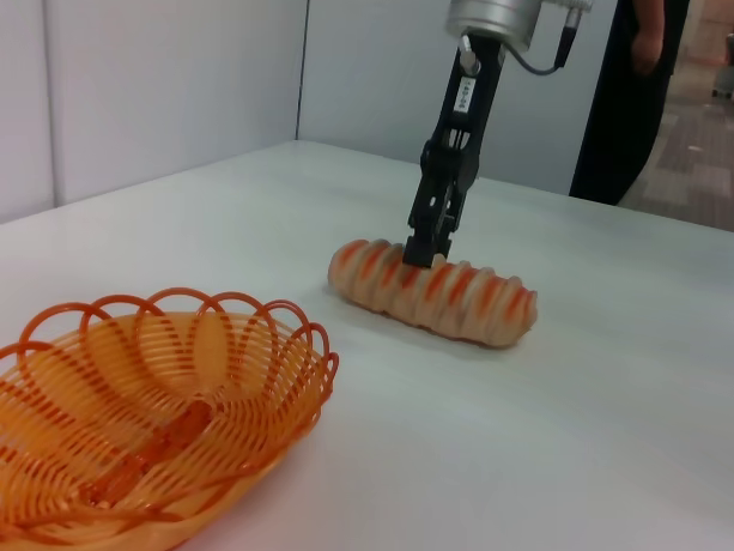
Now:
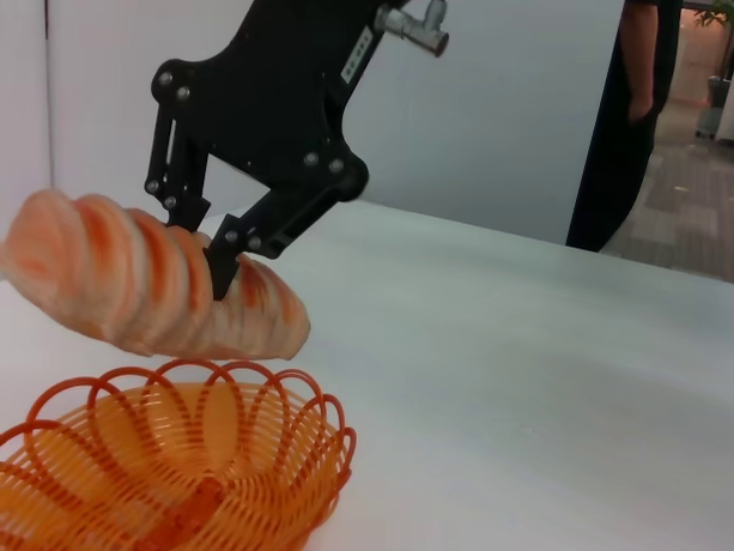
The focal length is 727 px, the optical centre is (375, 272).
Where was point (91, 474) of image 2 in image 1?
[84, 395]
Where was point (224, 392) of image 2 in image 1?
[214, 321]
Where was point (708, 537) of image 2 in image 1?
[686, 464]
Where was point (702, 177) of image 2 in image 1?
[717, 137]
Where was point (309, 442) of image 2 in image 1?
[296, 369]
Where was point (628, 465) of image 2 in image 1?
[611, 398]
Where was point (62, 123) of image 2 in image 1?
[59, 66]
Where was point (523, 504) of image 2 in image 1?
[505, 431]
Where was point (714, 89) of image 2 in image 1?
[732, 47]
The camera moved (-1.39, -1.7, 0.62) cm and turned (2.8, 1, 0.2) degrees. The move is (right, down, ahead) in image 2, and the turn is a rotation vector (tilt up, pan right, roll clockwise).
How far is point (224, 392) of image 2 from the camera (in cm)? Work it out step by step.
Same point in image 1: (214, 321)
Lens distortion: small
Without the rotation = (214, 321) rotated by (-2.8, -1, -0.2) degrees = (200, 358)
Parallax in y = 358 - 392 = -34 px
Pixels from centre = 358 - 272 = 86 px
Depth = (focal length · move down - pixels from centre · move ahead) / parallax = (727 · (-1.7) - 86 · 0.62) / (-34) = (-1235.9 - 53.32) / (-34) = -1289.22 / (-34) = 37.9 cm
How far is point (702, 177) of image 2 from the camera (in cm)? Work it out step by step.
Same point in image 1: (717, 137)
Lens distortion: small
Without the rotation = (717, 137) rotated by (-2.8, -1, -0.2) degrees = (699, 173)
Parallax in y = 173 - 177 = -4 px, too small to triangulate
Depth ≈ 406.6 cm
